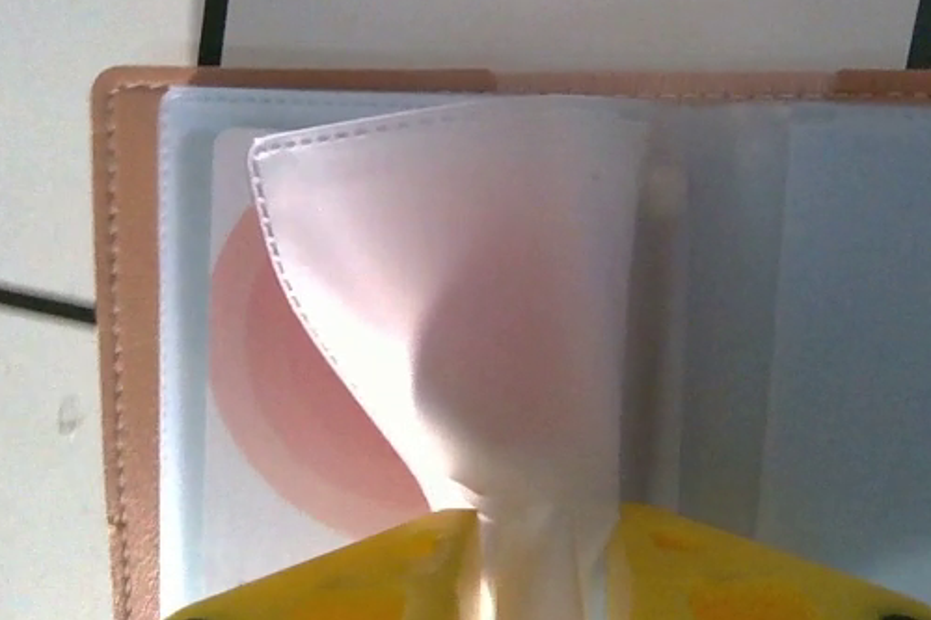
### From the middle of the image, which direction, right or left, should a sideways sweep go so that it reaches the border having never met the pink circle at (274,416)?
right

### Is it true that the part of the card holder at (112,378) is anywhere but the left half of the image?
no

